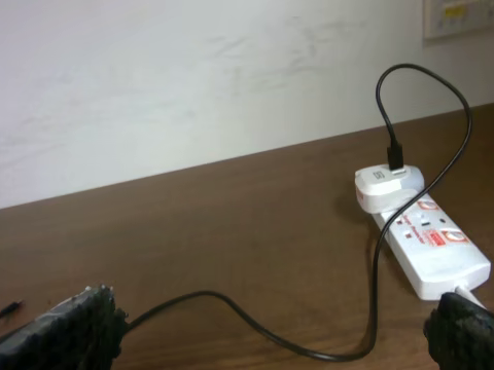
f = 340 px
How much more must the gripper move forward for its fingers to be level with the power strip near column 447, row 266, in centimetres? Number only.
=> 15.6
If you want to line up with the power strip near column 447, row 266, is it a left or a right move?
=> right
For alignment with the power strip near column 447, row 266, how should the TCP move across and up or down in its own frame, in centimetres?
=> right: 14.2 and down: 10.9
